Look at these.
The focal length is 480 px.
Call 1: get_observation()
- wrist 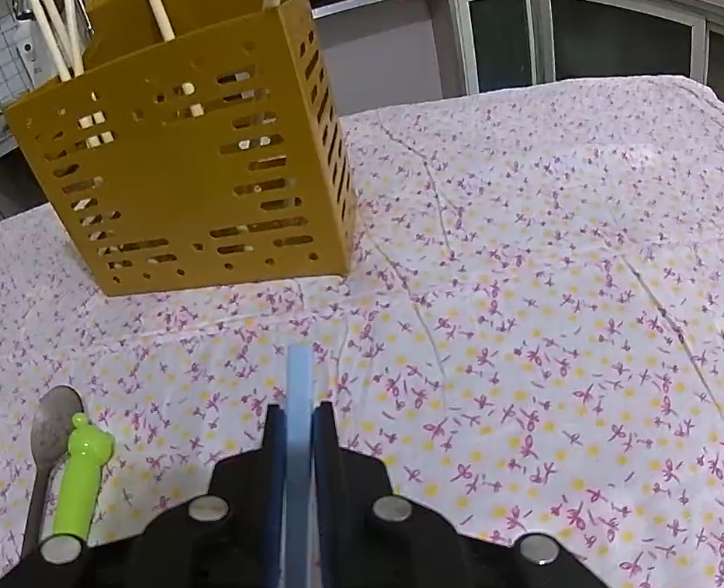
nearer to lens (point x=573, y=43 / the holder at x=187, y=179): The holder at x=187, y=179
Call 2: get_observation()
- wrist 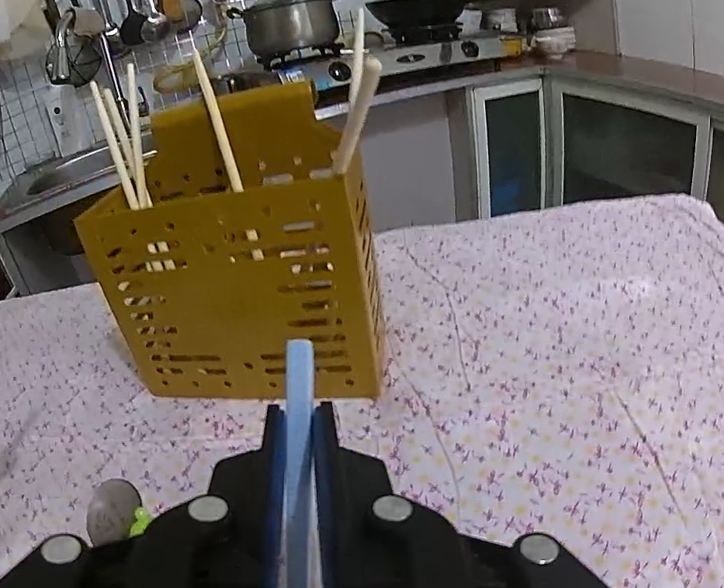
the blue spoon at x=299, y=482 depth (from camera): 4.2 inches
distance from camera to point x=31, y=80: 41.7 inches
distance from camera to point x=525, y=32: 63.5 inches
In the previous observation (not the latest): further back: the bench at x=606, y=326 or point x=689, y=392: The bench at x=606, y=326
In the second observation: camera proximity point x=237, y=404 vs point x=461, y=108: Point x=237, y=404
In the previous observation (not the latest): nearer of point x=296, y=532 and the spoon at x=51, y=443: Point x=296, y=532
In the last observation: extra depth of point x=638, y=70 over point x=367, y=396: 35.0 inches
